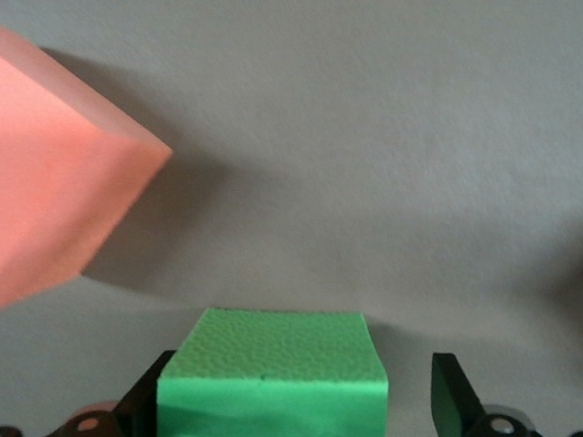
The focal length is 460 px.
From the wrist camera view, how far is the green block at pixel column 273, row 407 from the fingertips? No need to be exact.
5 cm
